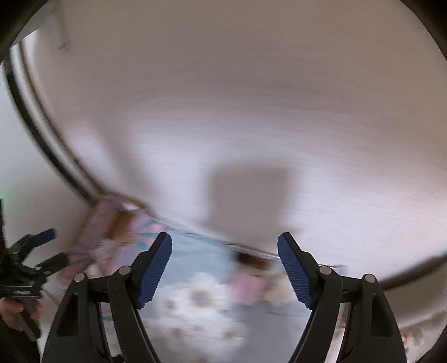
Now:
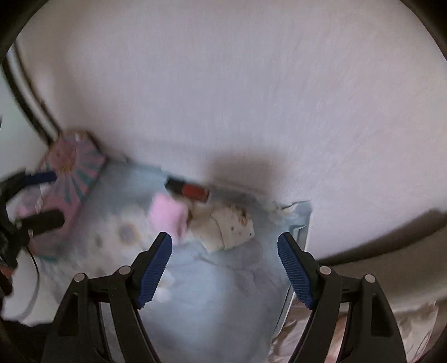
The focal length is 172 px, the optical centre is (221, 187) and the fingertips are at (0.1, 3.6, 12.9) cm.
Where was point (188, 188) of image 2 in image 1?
[255, 261]
